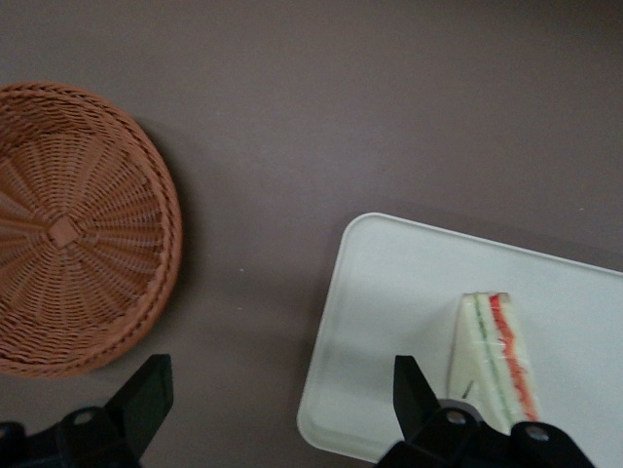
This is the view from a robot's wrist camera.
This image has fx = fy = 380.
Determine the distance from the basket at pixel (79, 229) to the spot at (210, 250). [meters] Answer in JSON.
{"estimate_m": 0.143}
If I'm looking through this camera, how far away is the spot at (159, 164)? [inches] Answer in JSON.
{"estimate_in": 14.1}
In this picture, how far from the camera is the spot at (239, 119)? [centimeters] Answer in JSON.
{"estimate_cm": 40.7}
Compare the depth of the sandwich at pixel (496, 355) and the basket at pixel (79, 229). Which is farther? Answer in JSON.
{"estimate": "basket"}
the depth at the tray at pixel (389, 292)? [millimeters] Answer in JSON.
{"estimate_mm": 404}
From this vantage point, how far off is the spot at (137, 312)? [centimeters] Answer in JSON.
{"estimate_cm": 37.6}
